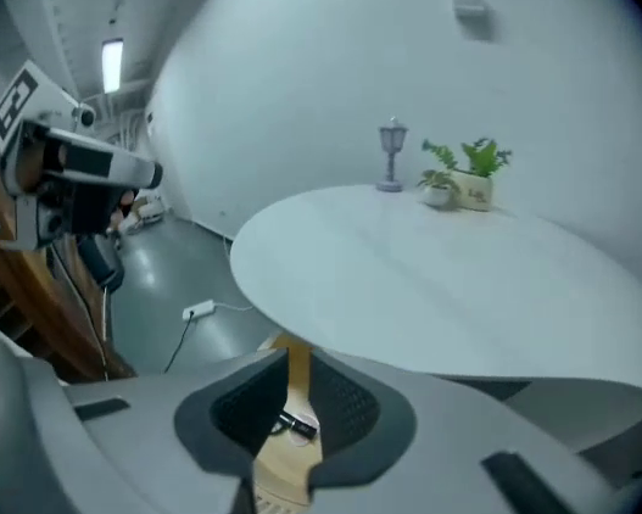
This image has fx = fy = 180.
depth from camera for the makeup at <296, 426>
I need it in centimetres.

Approximately 23.9 cm.

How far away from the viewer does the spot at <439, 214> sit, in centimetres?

Roughly 35.4 cm from the viewpoint.

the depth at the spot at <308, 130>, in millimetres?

Approximately 716 mm.

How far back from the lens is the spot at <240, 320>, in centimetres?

Estimated at 105.1 cm.

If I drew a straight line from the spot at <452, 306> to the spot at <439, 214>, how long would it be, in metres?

~0.261 m

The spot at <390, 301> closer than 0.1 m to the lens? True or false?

False

